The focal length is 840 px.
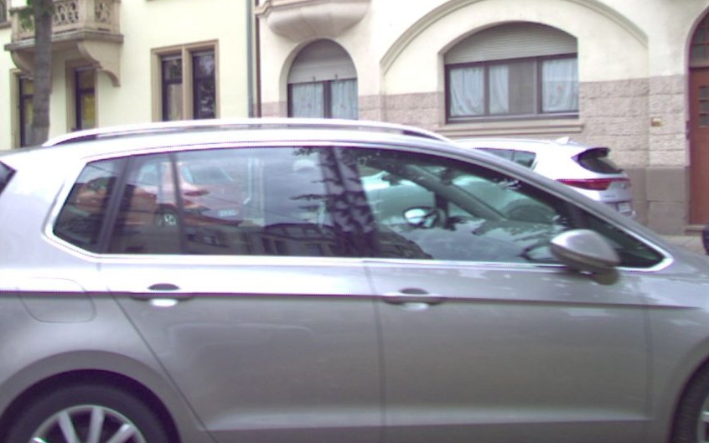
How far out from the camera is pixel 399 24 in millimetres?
16225

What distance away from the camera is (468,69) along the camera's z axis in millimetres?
16267

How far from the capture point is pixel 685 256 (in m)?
3.64

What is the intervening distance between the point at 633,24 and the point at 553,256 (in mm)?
11720

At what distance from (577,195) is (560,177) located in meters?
0.10

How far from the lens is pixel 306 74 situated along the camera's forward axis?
1789 cm

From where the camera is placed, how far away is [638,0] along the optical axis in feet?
45.9

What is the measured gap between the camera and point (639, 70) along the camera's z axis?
14272mm

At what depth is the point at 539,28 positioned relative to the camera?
1535 centimetres

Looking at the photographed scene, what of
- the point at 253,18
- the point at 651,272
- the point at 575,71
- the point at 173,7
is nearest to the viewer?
the point at 651,272

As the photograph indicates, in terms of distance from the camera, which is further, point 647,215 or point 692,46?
point 692,46

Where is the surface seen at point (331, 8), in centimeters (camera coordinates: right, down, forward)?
(-47, -409, 1642)

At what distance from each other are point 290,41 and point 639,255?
14.8m

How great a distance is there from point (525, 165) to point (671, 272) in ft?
2.27

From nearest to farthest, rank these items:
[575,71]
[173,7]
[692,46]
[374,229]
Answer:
[374,229] → [692,46] → [575,71] → [173,7]

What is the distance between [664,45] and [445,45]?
12.6ft

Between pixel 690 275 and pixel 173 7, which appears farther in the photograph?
pixel 173 7

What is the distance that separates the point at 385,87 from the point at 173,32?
6.10 meters

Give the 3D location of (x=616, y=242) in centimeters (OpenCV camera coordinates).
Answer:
(97, 7, 340)

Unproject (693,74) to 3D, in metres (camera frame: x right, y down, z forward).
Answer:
(5.21, -2.28, 13.96)

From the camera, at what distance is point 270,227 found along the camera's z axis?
454cm

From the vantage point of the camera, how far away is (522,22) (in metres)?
15.5

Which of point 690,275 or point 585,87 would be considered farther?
point 585,87
